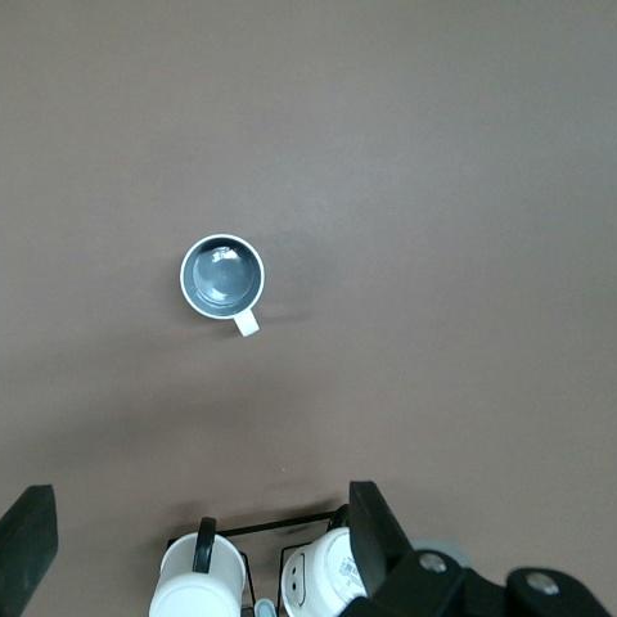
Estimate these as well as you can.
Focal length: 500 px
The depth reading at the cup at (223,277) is twenty-two inches.
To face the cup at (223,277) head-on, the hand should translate zero inches to the right and two inches up.
